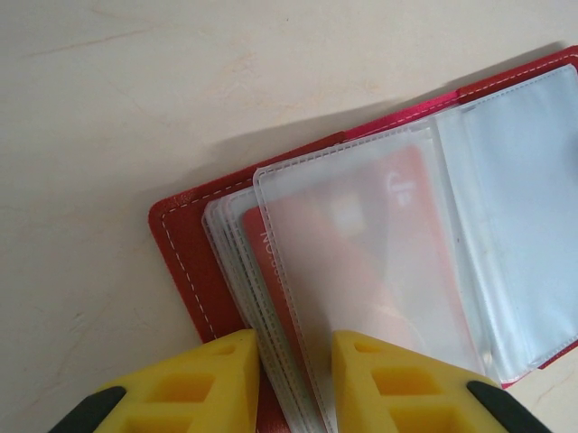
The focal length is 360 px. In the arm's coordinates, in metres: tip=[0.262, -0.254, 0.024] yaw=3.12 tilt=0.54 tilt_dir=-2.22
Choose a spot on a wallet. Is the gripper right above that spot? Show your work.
Wallet: at (535, 95)
Where the gripper would land: (289, 341)
Offset right in the picture ≈ 0.091 m
Offset up in the picture ≈ 0.076 m
Picture right, in the arm's axes = (cos(yaw), sin(yaw)) = (cos(3.12), sin(3.12)) = (-1.000, 0.022)
Picture up, in the arm's axes = (-sin(yaw), cos(yaw)) = (-0.022, -1.000)
Move = offset right * picture right + offset up * picture up = 0.091 * (-1.000, 0.022) + 0.076 * (-0.022, -1.000) = (-0.093, -0.074) m
New position = tip + move = (0.262, -0.254) + (-0.093, -0.074) = (0.169, -0.328) m
Distance to move = sqrt((-0.093)^2 + (-0.074)^2) = 0.119 m
Lined up (within 0.02 m)? 0.119 >= 0.02, so no
